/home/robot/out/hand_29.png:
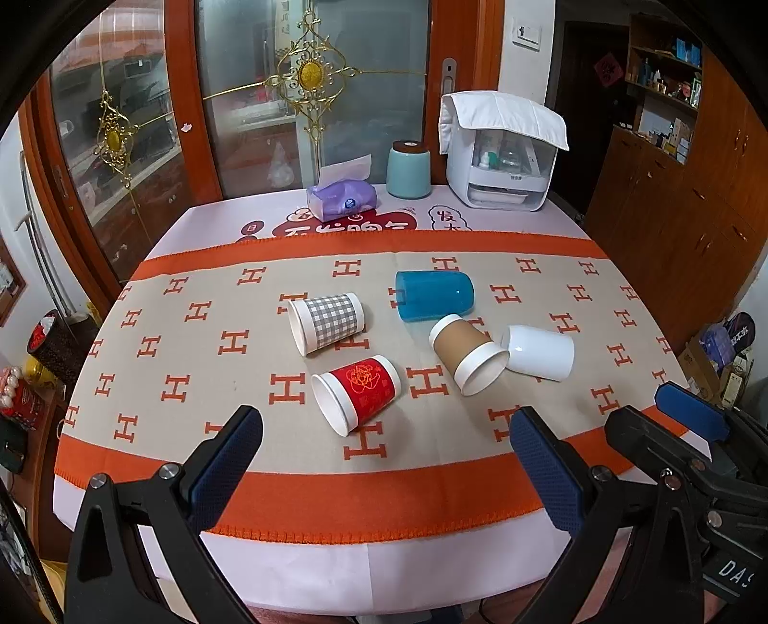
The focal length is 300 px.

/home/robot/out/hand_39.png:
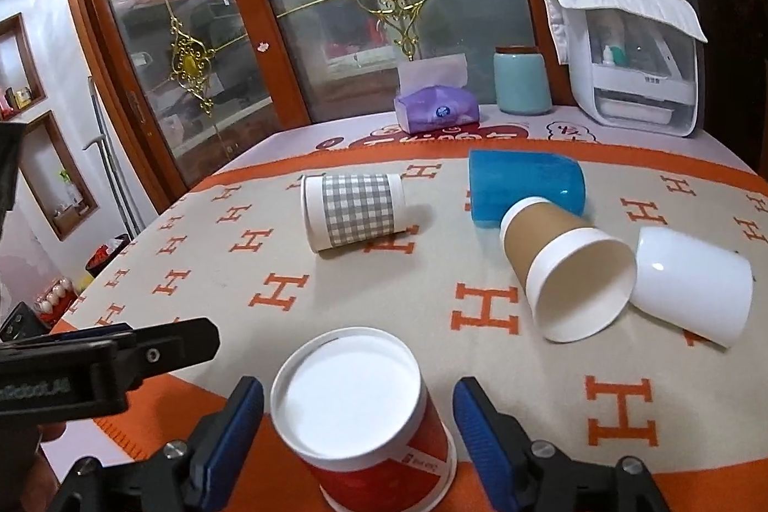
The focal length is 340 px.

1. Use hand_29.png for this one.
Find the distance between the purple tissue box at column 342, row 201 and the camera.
59.0 cm
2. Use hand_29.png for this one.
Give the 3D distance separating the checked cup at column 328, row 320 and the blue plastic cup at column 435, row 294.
14.6 cm
